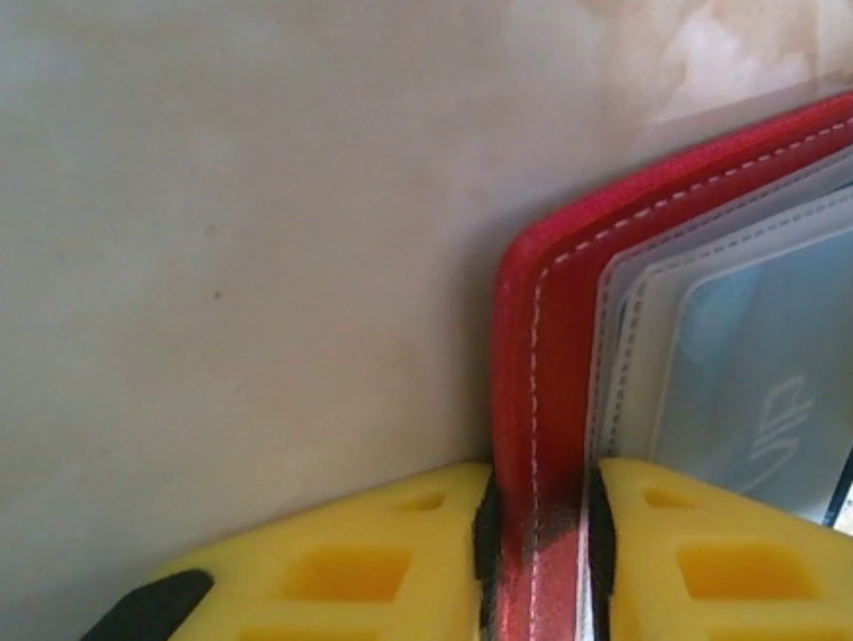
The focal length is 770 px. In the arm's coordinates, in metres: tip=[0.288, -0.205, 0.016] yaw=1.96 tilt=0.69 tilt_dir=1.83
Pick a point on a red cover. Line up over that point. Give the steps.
Red cover: at (554, 265)
Where the gripper would land: (544, 492)
Offset right in the image ≈ 0.000 m
Offset up in the image ≈ 0.036 m
Image right, in the arm's axes = (cos(yaw), sin(yaw)) = (cos(1.96), sin(1.96)) = (-0.379, 0.925)
Image up, in the arm's axes = (-sin(yaw), cos(yaw)) = (-0.925, -0.379)
Move = offset right × image right + offset up × image up = 0.000 × (-0.379, 0.925) + 0.036 × (-0.925, -0.379) = (-0.033, -0.014) m
Target = tip + move = (0.288, -0.205) + (-0.033, -0.014) = (0.255, -0.219) m
Distance to move = √((-0.033)² + (-0.014)²) = 0.036 m
Lined up before the move (within 0.02 m)? 0.036 ≥ 0.02, so no
